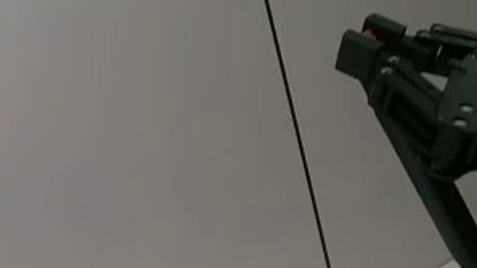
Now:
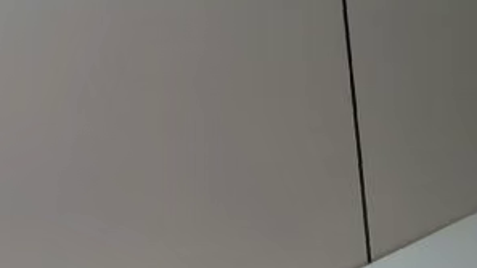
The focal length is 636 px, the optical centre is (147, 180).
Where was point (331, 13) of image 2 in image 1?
[277, 95]
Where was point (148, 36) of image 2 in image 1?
[105, 133]
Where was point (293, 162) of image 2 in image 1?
[258, 240]
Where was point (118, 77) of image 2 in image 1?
[79, 176]
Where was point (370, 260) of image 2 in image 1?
out of view
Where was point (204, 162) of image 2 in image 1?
[172, 250]
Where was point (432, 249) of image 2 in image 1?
out of view
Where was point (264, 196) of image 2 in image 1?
out of view
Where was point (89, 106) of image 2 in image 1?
[53, 207]
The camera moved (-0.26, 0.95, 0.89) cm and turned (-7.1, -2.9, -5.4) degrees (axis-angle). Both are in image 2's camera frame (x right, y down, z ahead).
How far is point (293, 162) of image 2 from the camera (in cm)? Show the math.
Match in image 1: (258, 240)
Lens distortion: small
Corrected for the turn = (258, 240) rotated by (7.1, 2.9, 5.4) degrees = (288, 173)
Parallax in y = 173 - 162 = 11 px
Pixels from centre = 173 - 180 = -7 px
Depth = (focal length · move down - pixels from centre · move ahead) / parallax = (636 · 0.95 - (-7) · 0.89) / 11 = (604.2 - (-6.23)) / 11 = 610.43 / 11 = 55.5 cm
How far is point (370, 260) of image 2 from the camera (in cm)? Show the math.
Match in image 1: out of view, so can't triangulate
Depth ≈ 62.5 cm
